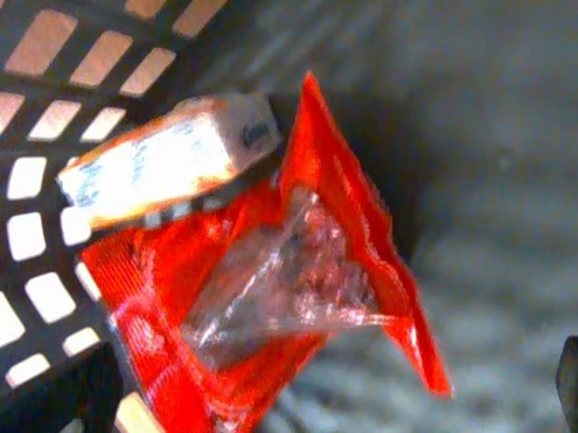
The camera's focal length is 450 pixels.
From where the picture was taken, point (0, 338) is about 18.5 centimetres away.
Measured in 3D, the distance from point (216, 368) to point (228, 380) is 1.0 centimetres.
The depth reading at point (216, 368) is 17.0 centimetres.
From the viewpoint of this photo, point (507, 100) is 15.8 centimetres away.
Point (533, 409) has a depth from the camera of 17.4 centimetres.
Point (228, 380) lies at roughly 17.7 centimetres from the camera.
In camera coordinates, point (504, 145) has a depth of 16.1 centimetres.
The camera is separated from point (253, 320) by 16.1 centimetres.
